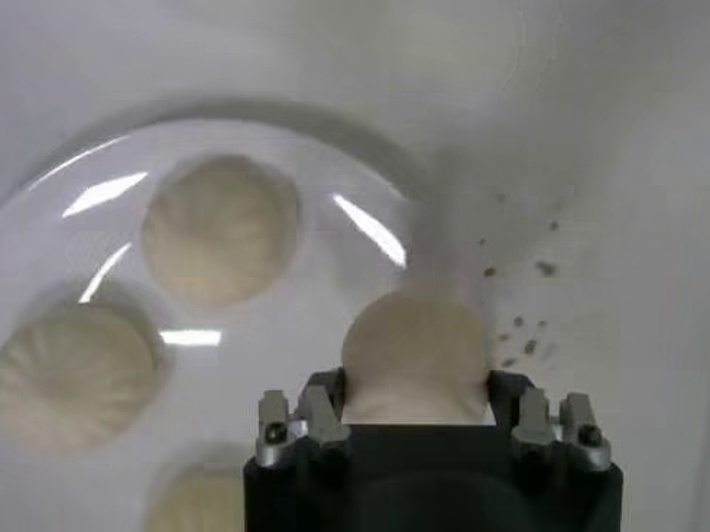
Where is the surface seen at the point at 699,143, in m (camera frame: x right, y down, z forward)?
(0.284, -0.101, 0.366)

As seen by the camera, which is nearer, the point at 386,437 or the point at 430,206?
the point at 386,437

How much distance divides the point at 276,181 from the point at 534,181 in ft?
0.640

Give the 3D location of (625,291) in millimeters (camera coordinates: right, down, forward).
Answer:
(221, 21, 368)

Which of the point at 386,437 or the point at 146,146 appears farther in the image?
the point at 146,146

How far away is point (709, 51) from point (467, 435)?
0.400 meters

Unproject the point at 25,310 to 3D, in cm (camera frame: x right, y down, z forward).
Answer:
(-21.5, 2.9, 32.7)

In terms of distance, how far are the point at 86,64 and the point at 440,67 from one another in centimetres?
24.4

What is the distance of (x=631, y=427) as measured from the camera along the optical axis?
0.373 metres

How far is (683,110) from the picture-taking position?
36.5cm

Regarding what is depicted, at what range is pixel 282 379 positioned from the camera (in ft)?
1.140

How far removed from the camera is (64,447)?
0.336 meters

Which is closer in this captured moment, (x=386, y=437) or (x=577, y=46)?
(x=386, y=437)

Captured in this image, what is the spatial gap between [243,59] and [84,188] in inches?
5.35

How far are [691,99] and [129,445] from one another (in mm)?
507

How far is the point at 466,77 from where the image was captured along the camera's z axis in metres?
0.350

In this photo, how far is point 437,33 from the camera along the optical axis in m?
0.347

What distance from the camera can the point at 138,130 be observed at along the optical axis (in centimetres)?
33.0

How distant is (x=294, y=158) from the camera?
343mm

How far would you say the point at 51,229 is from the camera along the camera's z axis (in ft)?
1.049

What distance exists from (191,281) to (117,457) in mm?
133

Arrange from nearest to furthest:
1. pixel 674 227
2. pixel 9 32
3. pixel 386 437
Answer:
pixel 386 437, pixel 9 32, pixel 674 227

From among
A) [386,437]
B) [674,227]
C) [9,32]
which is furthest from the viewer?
[674,227]
